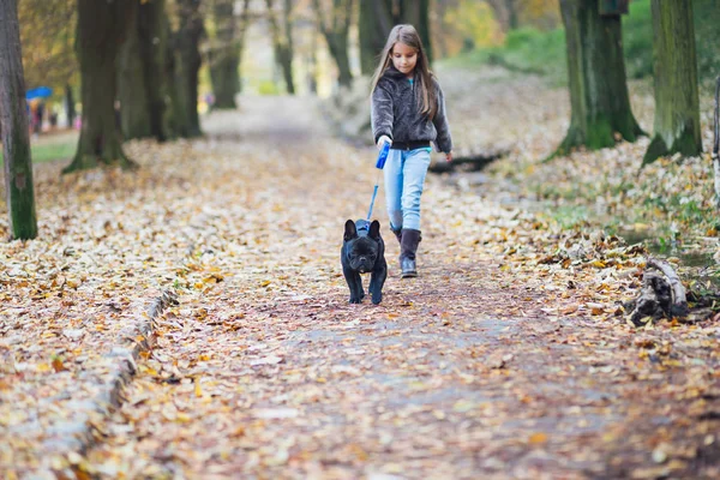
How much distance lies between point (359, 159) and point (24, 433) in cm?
1791

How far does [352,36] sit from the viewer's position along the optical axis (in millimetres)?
62750

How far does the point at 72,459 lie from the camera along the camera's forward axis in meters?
3.50

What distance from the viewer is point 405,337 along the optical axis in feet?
18.0

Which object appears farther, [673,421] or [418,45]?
[418,45]

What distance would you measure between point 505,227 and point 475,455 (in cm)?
681

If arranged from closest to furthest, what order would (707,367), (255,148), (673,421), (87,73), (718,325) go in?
(673,421), (707,367), (718,325), (87,73), (255,148)

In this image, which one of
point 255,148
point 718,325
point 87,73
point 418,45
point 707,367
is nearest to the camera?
point 707,367

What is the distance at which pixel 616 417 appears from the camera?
12.7 ft

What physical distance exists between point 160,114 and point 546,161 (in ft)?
46.8

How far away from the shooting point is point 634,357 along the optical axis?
475 centimetres

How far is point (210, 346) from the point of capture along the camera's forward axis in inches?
225

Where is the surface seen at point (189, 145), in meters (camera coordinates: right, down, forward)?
(-5.49, -3.03, 25.89)

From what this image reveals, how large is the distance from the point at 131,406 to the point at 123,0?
1505 cm

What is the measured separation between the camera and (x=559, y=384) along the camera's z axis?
4391mm

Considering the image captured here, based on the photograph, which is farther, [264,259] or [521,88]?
[521,88]

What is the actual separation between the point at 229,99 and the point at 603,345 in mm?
44285

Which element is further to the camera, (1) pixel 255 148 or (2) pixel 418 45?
(1) pixel 255 148

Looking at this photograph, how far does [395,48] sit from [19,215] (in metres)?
5.76

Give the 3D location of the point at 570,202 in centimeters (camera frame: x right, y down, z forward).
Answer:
(324, -58, 1241)

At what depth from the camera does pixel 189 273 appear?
827cm

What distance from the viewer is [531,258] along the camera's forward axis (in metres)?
8.13

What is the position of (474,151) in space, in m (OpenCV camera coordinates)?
(2.72, -2.09, 19.14)
